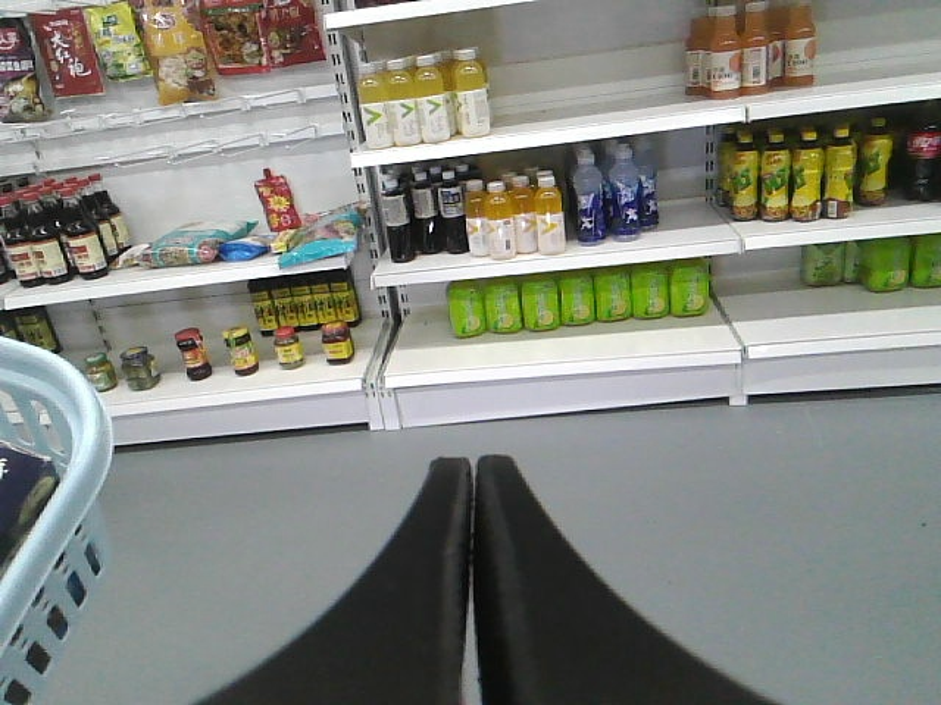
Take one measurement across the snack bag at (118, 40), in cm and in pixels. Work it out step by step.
Actual size ~ 11.5 cm
Edge pixels: (96, 48), (137, 35)
Size in the image = sqrt((137 - 96)**2 + (48 - 35)**2) = 43 px
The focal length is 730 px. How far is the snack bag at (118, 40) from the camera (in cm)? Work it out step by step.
Depth = focal length * actual size / size in the image = 730 * 11.5 / 43 = 195.2 cm
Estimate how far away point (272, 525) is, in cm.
163.1
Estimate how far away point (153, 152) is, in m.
2.01
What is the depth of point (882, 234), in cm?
165.4
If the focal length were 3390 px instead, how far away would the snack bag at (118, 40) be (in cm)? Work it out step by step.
Depth = focal length * actual size / size in the image = 3390 * 11.5 / 43 = 906.6 cm
